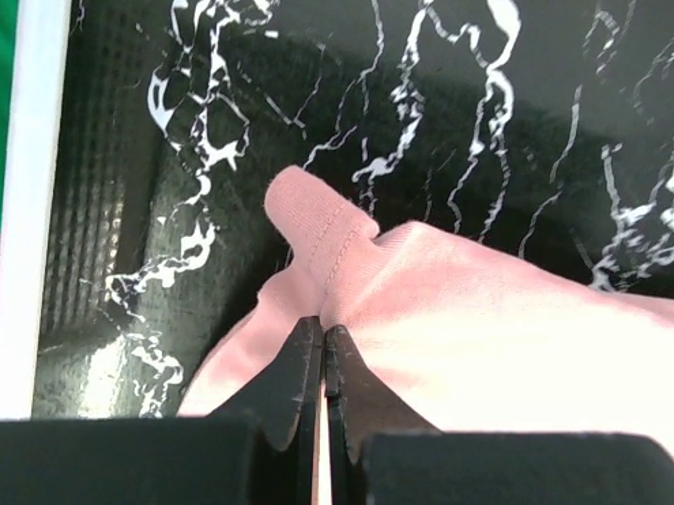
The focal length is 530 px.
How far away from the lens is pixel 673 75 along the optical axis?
0.307m

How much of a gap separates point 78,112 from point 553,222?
265 mm

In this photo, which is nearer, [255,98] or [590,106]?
[255,98]

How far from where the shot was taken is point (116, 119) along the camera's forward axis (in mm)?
261

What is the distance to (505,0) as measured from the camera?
0.281 metres

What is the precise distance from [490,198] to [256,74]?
0.477ft

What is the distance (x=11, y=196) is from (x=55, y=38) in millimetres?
50

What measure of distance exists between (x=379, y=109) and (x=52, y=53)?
0.543 feet

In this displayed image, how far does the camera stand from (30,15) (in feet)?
0.503

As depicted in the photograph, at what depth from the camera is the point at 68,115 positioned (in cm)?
25.6

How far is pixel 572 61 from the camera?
0.295 m

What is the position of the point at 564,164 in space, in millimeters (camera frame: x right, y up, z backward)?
(131, 51, -307)

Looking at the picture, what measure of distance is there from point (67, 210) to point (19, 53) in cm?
12.4

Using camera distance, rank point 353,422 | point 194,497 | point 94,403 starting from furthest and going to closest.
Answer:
point 94,403, point 353,422, point 194,497

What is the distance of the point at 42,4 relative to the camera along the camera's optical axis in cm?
15.3

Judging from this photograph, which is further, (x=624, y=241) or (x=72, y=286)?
(x=624, y=241)

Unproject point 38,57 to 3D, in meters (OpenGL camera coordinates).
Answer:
(-0.088, 0.057, -0.156)

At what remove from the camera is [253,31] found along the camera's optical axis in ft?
0.863

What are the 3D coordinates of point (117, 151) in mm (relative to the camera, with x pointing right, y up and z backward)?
(-109, 50, -264)

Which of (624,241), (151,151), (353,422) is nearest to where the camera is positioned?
(353,422)

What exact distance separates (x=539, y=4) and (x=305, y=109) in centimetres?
13.8

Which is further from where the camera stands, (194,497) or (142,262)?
(142,262)

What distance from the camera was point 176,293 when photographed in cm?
28.5
